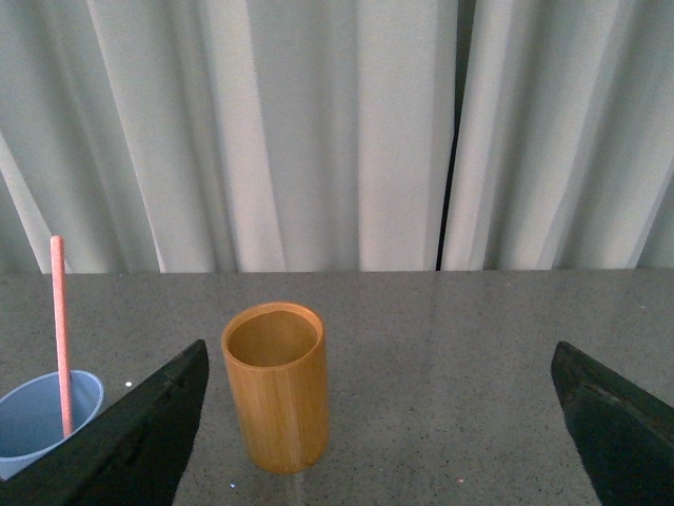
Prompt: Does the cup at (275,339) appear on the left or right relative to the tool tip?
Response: Left

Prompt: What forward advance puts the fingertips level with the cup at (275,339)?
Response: 211 mm

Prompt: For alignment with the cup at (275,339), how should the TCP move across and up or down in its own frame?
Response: Left 64 mm, down 181 mm

